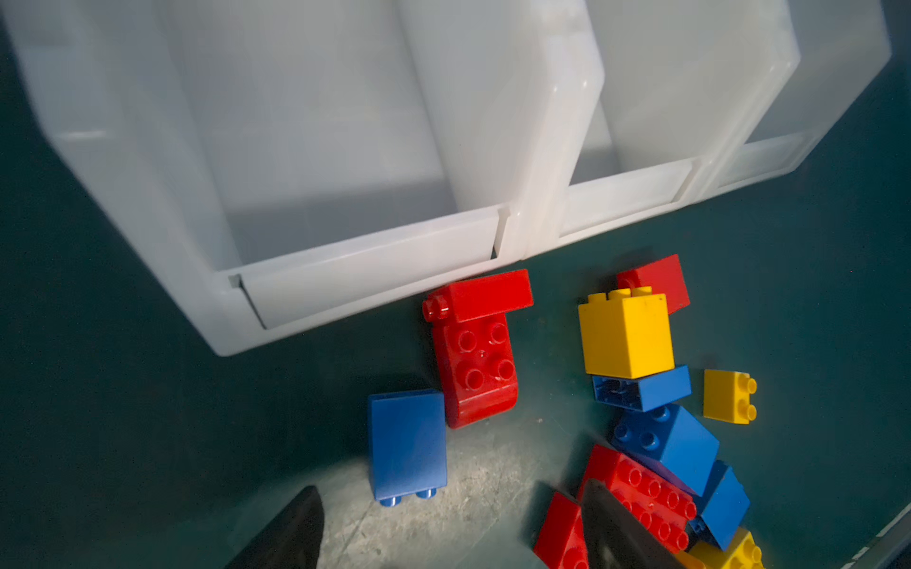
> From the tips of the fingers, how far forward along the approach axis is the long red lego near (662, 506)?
About 1.9 in
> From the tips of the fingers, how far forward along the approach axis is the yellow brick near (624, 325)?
About 3.0 in
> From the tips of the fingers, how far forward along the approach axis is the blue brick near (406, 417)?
About 1.5 in
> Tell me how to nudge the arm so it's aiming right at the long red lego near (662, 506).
4.7 in right, then 3.4 in down
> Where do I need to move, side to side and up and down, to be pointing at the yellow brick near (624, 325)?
3.5 in right, then 0.3 in up
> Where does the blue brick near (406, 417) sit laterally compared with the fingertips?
0.7 in left
